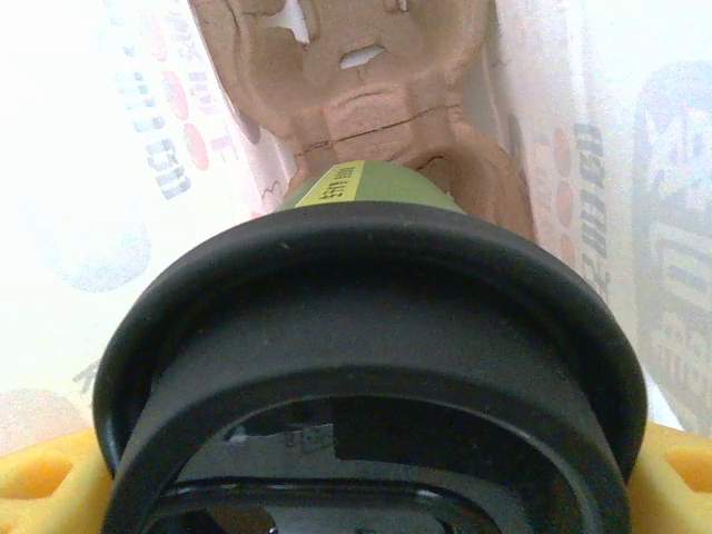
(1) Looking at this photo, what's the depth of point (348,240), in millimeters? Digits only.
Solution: 64
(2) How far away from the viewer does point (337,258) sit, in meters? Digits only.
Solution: 0.068
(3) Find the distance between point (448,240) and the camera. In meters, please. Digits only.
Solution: 0.064
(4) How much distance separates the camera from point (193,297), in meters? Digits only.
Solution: 0.070
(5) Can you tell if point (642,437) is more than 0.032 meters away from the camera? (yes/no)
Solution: Yes.
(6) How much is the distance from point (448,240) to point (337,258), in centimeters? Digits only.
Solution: 1.7
